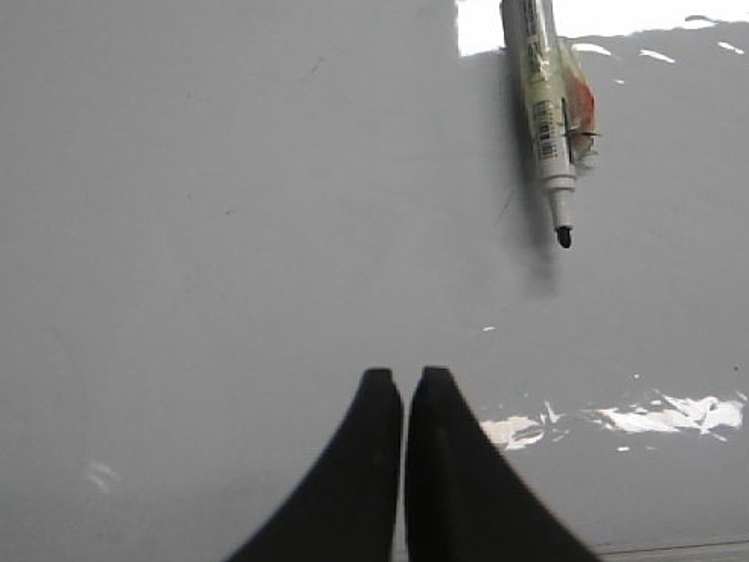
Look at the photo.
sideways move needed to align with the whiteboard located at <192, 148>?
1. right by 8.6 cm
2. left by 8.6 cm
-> 2
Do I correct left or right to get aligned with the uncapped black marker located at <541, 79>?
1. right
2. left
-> 1
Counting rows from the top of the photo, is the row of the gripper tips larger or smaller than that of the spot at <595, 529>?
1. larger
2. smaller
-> 2
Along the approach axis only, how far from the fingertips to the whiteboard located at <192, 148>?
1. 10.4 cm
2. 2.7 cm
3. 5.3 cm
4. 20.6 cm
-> 4
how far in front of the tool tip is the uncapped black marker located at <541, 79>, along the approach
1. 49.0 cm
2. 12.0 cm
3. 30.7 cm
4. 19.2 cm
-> 4
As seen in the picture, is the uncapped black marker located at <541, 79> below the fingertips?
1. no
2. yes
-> 1
